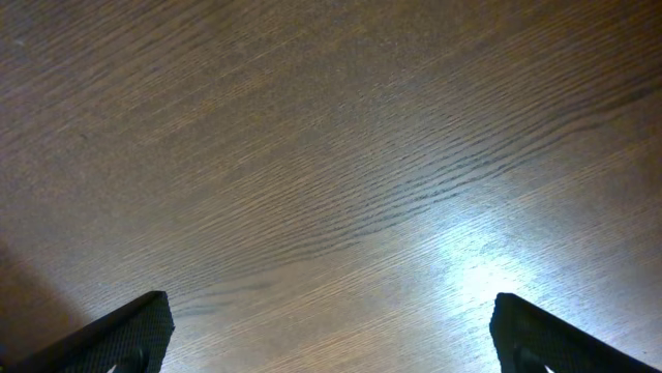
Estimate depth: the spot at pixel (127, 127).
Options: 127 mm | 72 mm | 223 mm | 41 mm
223 mm
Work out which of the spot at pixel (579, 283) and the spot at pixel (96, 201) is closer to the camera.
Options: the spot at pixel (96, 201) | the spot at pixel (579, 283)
the spot at pixel (96, 201)
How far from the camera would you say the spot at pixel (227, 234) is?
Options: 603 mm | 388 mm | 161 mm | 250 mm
250 mm
